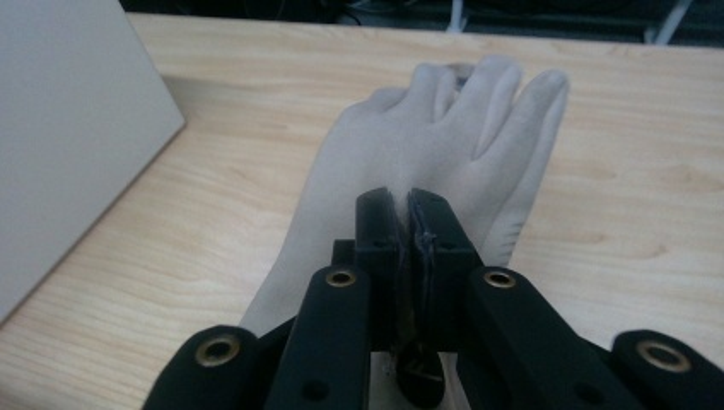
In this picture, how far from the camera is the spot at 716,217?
24 cm
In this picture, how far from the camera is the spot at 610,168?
27 cm
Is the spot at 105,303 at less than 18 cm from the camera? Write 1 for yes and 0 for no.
0
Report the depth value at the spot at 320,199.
15 cm
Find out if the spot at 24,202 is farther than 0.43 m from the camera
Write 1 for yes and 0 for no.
0
